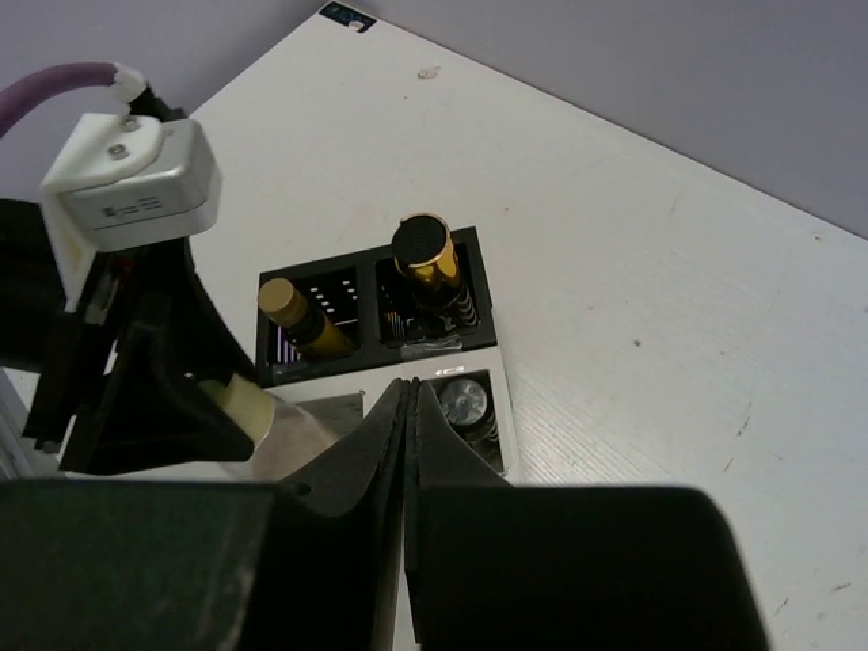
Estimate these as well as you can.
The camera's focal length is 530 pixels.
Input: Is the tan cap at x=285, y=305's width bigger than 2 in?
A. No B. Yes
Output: A
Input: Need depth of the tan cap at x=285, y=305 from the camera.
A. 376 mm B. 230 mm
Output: A
